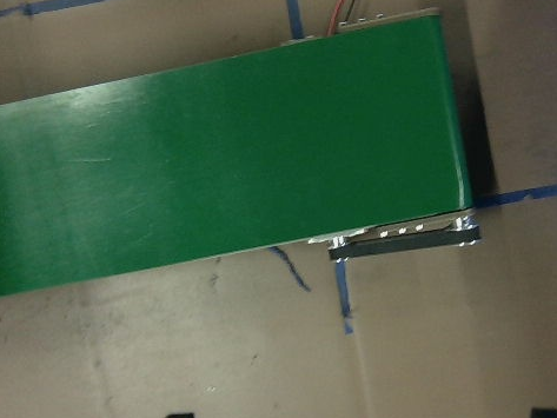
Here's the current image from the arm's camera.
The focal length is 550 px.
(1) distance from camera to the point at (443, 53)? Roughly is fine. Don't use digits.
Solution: Forty-one centimetres.
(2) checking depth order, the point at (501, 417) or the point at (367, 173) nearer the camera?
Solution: The point at (367, 173).
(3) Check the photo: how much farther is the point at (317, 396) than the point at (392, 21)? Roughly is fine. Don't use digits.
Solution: Eleven centimetres.
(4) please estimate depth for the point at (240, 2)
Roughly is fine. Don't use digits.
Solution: Forty-nine centimetres.
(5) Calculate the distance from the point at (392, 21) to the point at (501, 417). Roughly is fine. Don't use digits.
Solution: Thirty-seven centimetres.
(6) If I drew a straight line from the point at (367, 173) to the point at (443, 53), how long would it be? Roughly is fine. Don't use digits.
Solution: Eleven centimetres.
